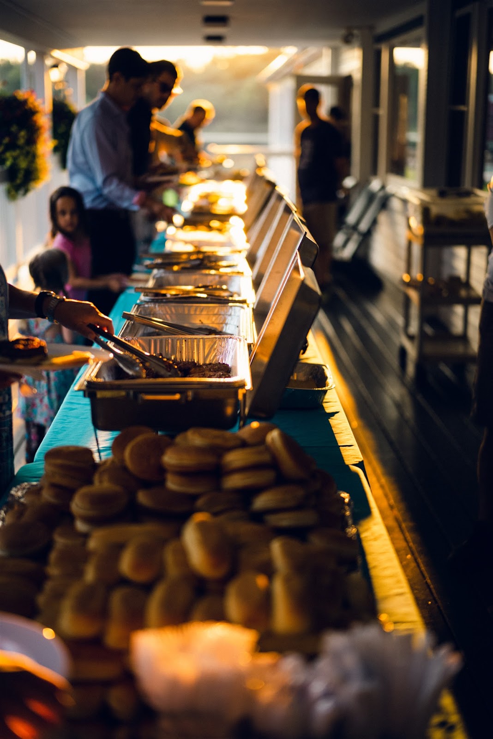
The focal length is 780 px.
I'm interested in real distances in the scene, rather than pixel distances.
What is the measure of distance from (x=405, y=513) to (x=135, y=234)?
228 centimetres

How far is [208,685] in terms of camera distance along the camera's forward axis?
64cm

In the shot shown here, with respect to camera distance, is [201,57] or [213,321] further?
[201,57]

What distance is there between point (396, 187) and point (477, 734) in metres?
6.69

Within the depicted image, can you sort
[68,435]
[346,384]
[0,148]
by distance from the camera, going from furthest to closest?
[0,148] > [346,384] > [68,435]

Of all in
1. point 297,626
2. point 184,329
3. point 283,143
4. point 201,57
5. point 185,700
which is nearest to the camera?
point 185,700

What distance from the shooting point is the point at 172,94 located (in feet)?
14.1

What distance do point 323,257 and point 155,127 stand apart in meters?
2.02

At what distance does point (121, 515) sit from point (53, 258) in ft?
7.10

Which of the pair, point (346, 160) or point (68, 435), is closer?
point (68, 435)

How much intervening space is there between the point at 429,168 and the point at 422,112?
458 millimetres

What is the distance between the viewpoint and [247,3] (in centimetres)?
584

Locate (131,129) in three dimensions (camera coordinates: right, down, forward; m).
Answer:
(-0.63, -1.30, 4.21)

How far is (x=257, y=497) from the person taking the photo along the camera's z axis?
1.05 m

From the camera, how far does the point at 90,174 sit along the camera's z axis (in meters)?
4.03

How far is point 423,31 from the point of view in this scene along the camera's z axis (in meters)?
6.46

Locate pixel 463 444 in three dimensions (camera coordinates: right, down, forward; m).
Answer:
(1.00, 0.35, 3.60)

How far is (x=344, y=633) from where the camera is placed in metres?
0.80

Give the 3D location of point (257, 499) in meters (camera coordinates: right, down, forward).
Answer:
(0.02, 0.17, 1.04)

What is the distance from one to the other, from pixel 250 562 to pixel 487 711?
1.26 m

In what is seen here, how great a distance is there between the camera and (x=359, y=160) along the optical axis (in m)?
9.03

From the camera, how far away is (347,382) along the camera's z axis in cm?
462

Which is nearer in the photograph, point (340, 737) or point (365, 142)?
point (340, 737)
